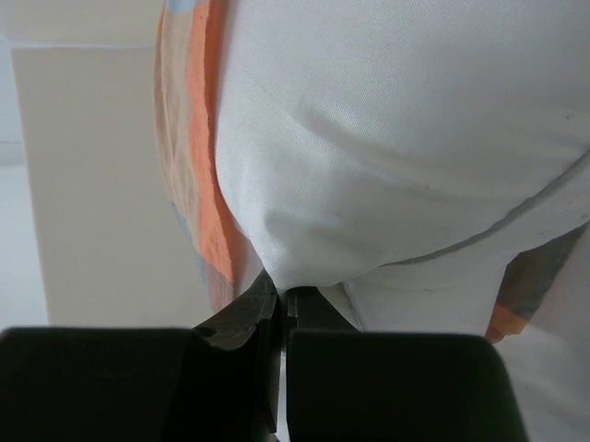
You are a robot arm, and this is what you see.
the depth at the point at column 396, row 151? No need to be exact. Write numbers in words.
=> eleven centimetres
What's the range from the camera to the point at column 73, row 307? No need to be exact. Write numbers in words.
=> seventy-nine centimetres
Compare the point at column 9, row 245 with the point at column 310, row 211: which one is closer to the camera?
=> the point at column 310, row 211
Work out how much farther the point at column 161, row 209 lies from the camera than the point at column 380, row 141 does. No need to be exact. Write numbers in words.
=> seventy-four centimetres
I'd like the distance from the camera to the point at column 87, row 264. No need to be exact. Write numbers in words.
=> eighty centimetres
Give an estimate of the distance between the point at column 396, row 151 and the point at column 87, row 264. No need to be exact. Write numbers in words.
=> eighty-seven centimetres
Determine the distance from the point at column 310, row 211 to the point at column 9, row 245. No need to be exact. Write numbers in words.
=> ninety-seven centimetres
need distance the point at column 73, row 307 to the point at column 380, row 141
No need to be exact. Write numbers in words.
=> eighty-nine centimetres
